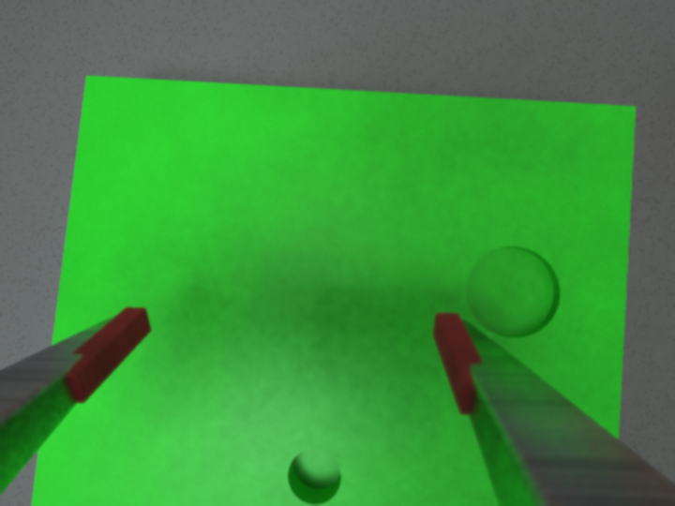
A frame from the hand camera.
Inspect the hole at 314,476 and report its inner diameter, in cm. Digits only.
1.7
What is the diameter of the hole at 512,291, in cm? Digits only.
2.8
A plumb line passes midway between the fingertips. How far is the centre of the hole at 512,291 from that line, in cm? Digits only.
6.6
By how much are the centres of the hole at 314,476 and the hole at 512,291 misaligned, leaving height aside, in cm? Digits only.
8.5
